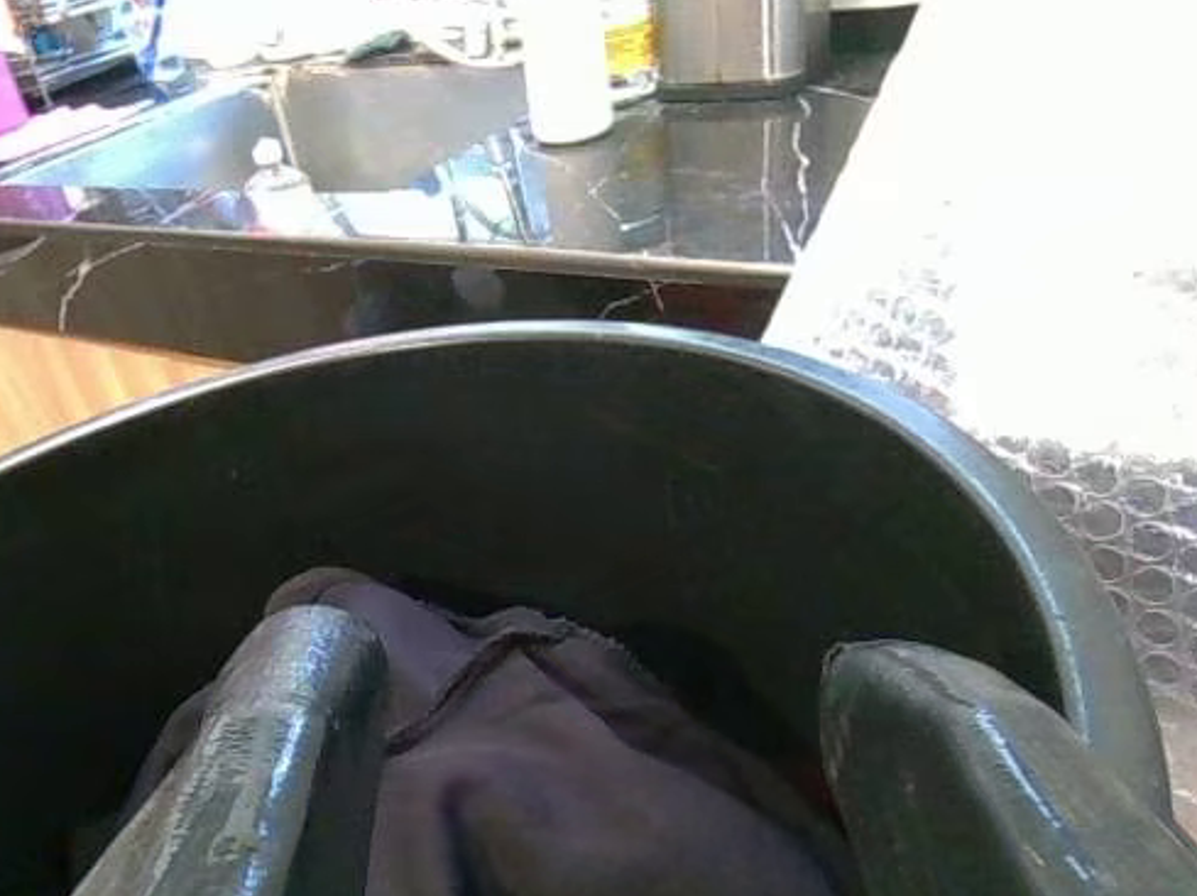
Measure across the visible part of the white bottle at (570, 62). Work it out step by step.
Actual size ≈ 5.5 cm
Endpoints: (525, 67), (605, 59)
Size in the image = √((605 − 525)² + (67 − 59)²) = 80 px
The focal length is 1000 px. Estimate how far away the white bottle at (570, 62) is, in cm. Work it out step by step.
Depth = focal length × actual size / size in the image = 1000 × 5.5 / 80 = 68.8 cm
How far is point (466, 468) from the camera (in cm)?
28.9
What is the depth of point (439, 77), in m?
0.984
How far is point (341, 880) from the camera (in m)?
0.075
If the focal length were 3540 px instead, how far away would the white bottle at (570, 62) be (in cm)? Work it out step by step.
Depth = focal length × actual size / size in the image = 3540 × 5.5 / 80 = 243.4 cm
